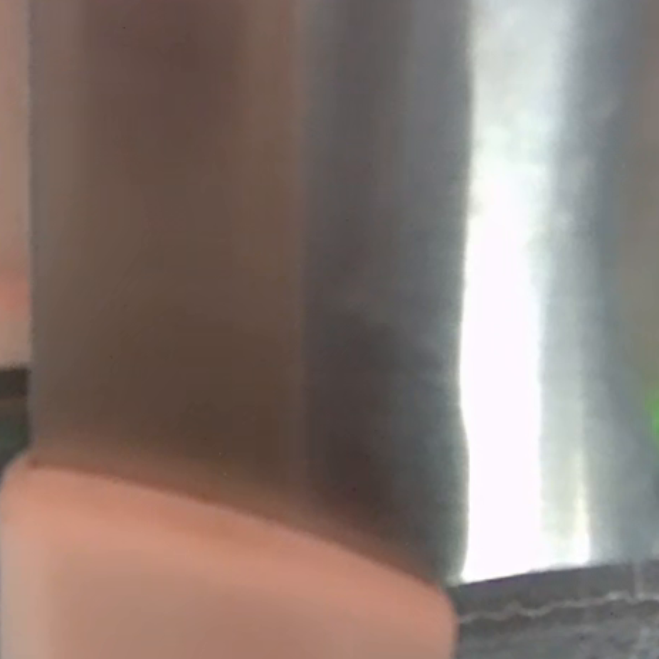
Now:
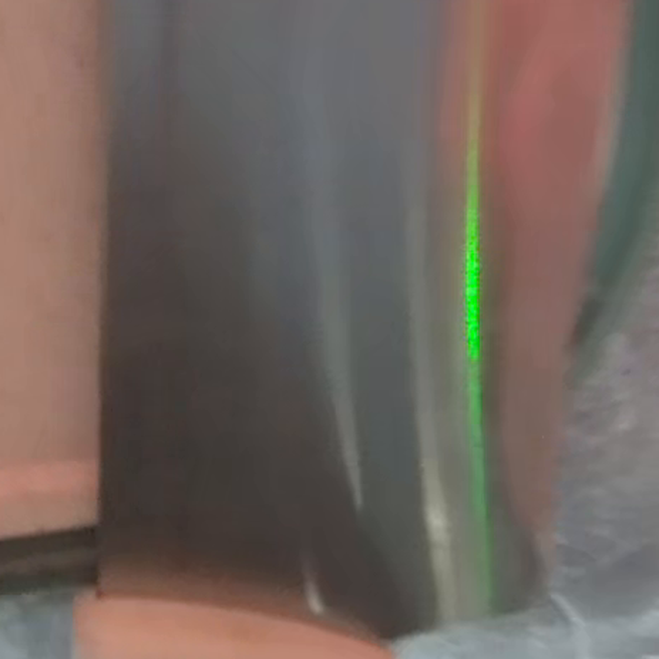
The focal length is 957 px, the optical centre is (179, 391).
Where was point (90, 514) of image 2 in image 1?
[20, 350]
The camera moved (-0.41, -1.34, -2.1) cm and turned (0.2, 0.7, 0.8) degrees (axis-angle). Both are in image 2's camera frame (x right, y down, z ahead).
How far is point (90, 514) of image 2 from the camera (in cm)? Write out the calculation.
Match in image 1: (20, 350)
Lens distortion: small, but non-square pixels can throw off triangulation
Depth: about 9.3 cm
